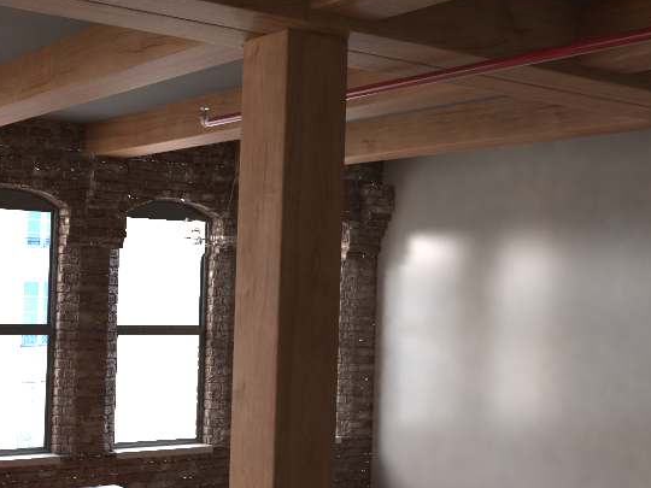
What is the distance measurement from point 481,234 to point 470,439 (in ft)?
5.91

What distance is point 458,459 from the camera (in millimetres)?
9607

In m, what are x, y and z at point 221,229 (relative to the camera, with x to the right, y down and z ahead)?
(-0.65, -0.09, 6.66)

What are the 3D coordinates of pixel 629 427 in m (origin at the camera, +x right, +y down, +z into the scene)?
(2.28, 1.38, 8.26)

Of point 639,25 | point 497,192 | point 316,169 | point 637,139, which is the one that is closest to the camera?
point 316,169

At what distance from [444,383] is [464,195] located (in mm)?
1706

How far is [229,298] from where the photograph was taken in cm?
949

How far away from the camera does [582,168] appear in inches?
343

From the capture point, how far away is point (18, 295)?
845 centimetres

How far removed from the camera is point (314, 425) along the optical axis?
400cm

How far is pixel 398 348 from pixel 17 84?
5.31 metres

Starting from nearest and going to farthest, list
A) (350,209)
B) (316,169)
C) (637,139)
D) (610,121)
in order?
(316,169), (610,121), (637,139), (350,209)

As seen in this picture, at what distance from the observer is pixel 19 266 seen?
846 centimetres

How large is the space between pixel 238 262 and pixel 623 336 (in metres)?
4.99

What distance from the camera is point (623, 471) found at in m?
8.28

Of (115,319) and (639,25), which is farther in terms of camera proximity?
(115,319)

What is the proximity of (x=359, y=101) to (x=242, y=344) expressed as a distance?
221 cm

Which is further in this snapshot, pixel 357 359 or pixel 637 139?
pixel 357 359

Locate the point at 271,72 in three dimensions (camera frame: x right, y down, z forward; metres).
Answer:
(-0.20, -0.64, 4.01)

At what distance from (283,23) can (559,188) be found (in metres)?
5.42

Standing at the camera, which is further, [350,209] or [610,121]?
[350,209]

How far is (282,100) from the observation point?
13.0 feet

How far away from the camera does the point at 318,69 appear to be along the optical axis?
4.04 meters
